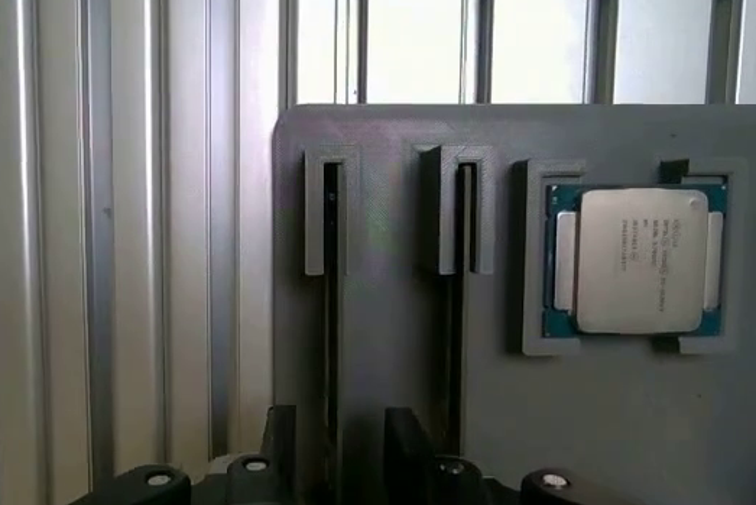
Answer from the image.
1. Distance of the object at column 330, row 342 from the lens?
Approx. 17.1cm.
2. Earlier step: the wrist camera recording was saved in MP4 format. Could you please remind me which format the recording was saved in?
MP4
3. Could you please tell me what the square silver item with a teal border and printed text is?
A computer processor
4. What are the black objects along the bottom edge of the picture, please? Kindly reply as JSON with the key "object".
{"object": "gripper fingers"}
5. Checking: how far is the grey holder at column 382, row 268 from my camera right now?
Approx. 17.7cm.
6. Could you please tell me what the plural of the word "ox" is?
Oxen
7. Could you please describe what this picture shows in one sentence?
A black gripper reaches over a grey fixture with slotted holders and a computer processor, set on a ribbed metal surface.
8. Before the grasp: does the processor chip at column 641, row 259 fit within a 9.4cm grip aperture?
Yes.
